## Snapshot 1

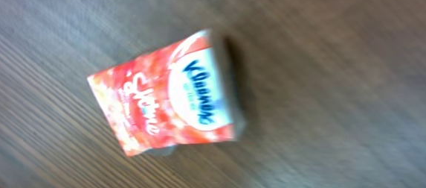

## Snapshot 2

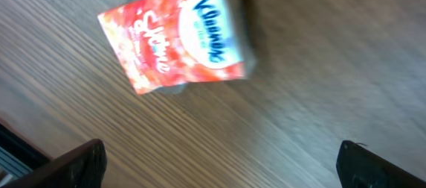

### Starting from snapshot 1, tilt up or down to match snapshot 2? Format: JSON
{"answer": "down"}

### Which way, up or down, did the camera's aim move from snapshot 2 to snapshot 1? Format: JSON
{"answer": "up"}

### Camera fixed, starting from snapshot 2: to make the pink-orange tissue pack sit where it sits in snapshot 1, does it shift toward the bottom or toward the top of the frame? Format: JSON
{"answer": "toward the bottom"}

